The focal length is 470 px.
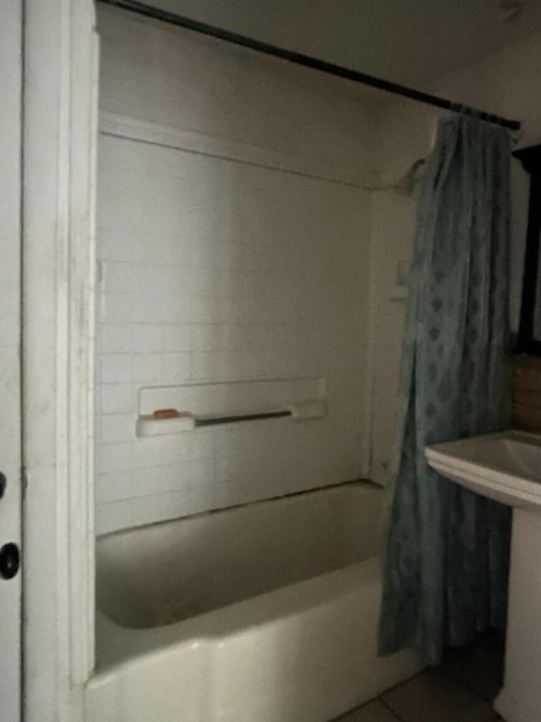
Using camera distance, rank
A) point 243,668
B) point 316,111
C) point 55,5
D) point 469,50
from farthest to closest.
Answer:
point 316,111, point 469,50, point 243,668, point 55,5

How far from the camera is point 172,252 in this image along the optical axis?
1922 millimetres

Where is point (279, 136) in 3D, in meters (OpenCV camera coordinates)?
(0.05, -1.01, 2.06)

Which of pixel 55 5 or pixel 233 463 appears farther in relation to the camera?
pixel 233 463

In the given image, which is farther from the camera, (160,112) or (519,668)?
(160,112)

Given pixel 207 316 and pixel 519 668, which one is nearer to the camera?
pixel 519 668

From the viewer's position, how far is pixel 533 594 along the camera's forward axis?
1446 mm

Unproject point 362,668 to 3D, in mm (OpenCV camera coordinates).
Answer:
(304, 975, 1556)

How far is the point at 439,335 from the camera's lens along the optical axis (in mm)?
1542

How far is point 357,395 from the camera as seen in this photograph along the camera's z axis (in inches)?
96.4

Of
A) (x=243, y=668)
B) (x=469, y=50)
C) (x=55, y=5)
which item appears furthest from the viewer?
(x=469, y=50)

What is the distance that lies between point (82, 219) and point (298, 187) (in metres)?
1.34

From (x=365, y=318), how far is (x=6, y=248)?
5.85ft

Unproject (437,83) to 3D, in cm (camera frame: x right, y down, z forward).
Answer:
(77, -127, 205)

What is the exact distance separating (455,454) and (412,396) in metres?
0.24

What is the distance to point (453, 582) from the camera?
1628 millimetres

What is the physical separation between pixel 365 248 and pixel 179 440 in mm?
1306

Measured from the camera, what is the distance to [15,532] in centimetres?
106

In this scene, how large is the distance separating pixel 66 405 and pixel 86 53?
0.75 metres

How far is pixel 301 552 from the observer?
2.27m

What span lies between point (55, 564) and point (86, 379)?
1.35ft

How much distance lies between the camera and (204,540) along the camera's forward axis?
204cm

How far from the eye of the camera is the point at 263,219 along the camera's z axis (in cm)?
208
